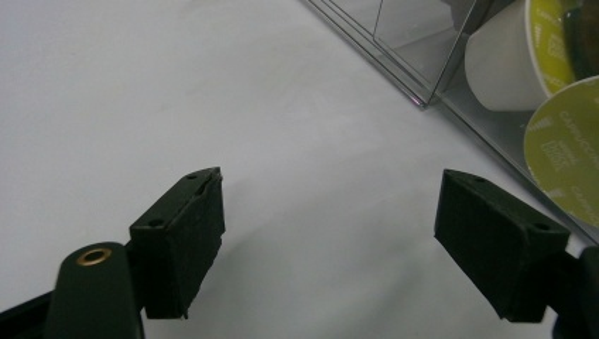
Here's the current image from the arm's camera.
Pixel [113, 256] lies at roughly 7 cm from the camera.
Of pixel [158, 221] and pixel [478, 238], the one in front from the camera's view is pixel [158, 221].
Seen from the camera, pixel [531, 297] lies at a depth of 8 cm.
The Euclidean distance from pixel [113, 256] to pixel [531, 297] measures 11 cm.
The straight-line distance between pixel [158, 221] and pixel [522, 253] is 10 cm.
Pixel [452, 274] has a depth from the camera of 16 cm.
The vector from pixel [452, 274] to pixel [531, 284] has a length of 8 cm.
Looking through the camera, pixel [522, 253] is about 8 cm away.
